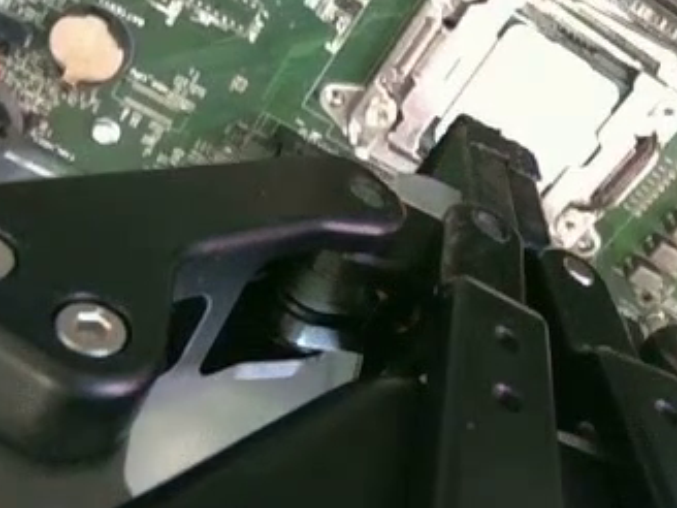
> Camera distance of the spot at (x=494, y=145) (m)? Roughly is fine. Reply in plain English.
Approximately 0.16 metres.
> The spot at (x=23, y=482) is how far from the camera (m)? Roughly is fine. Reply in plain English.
Roughly 0.07 metres.
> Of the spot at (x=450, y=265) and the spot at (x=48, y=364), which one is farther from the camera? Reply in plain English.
I'd go with the spot at (x=450, y=265).
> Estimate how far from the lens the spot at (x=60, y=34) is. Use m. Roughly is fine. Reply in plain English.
Around 0.23 metres.
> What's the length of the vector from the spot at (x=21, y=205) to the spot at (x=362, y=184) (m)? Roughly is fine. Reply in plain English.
0.05 metres
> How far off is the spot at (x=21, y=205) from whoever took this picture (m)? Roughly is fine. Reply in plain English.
It's about 0.08 metres away.
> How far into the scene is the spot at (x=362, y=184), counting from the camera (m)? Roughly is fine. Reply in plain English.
About 0.12 metres.
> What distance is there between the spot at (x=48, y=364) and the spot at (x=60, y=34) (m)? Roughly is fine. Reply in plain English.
Roughly 0.18 metres.
